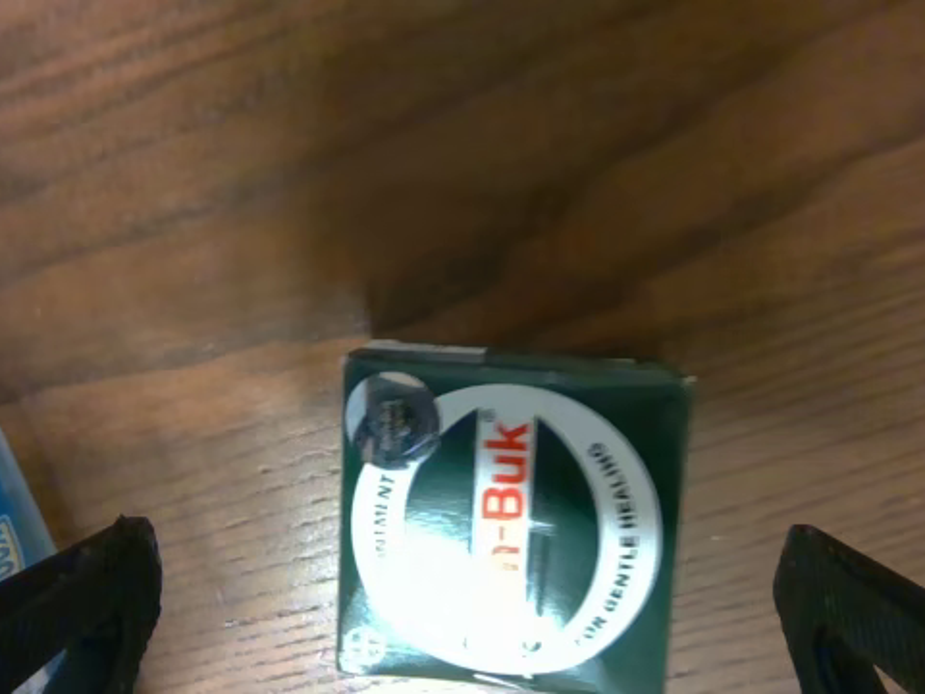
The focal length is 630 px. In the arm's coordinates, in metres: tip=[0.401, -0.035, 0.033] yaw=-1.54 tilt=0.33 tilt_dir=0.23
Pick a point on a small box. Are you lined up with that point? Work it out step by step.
Small box: at (513, 452)
Spot straight below the gripper: (472, 531)
Offset right in the picture ≈ 0.007 m
Offset up in the picture ≈ 0.015 m
Picture right, in the arm's axes = (cos(yaw), sin(yaw)) = (cos(-1.54), sin(-1.54)) = (0.031, -1.000)
Picture up, in the arm's axes = (-sin(yaw), cos(yaw)) = (1.000, 0.031)
Move = offset right × picture right + offset up × picture up = 0.007 × (0.031, -1.000) + 0.015 × (1.000, 0.031) = (0.015, -0.007) m
New position = tip + move = (0.401, -0.035) + (0.015, -0.007) = (0.416, -0.042) m
Length of the move = √(0.015² + (-0.007)²) = 0.017 m
Lined up (within 0.02 m)? 0.017 < 0.02, so yes
